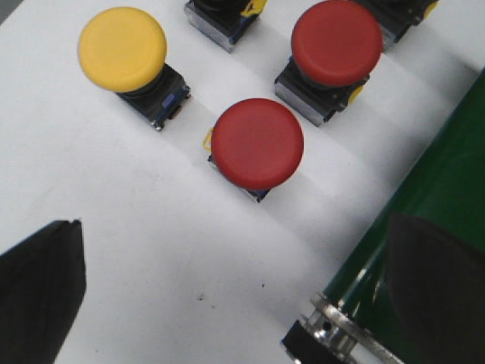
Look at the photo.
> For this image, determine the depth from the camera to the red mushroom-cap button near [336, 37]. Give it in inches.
7.4 in
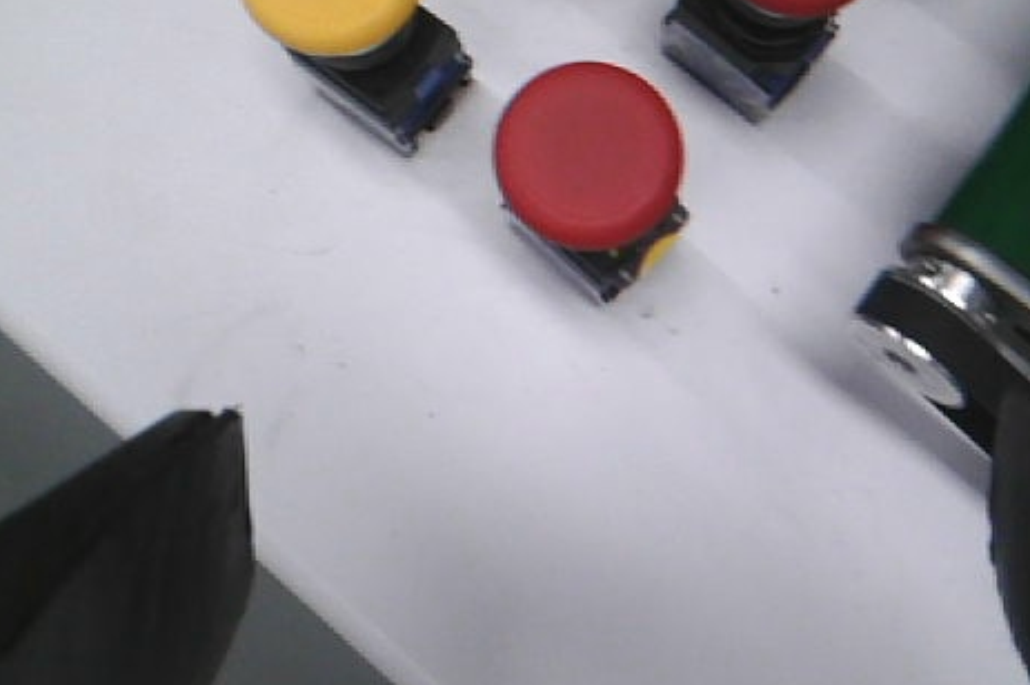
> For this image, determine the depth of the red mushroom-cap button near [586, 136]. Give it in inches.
8.5 in
